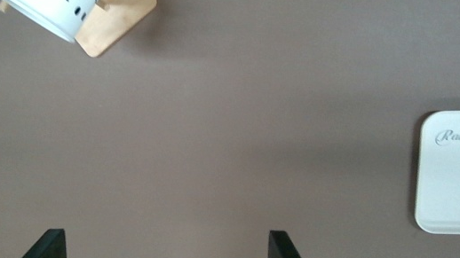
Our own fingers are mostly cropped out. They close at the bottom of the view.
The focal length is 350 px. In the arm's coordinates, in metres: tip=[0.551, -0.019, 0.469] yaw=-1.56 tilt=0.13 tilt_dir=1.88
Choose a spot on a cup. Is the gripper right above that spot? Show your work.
Cup: at (59, 2)
Spot straight below the gripper: (215, 120)
Error right in the image ~ -0.139 m
Error up in the image ~ 0.158 m
Image right, in the arm's axes = (cos(yaw), sin(yaw)) = (cos(-1.56), sin(-1.56)) = (0.011, -1.000)
Image up, in the arm's axes = (-sin(yaw), cos(yaw)) = (1.000, 0.011)
Move = error right * image right + error up * image up = -0.139 * (0.011, -1.000) + 0.158 * (1.000, 0.011) = (0.156, 0.141) m
Goal = tip + move = (0.551, -0.019) + (0.156, 0.141) = (0.707, 0.122) m
Length of the move = sqrt(0.156**2 + 0.141**2) = 0.210 m
Lined up (within 0.02 m)? 0.210 >= 0.02, so no
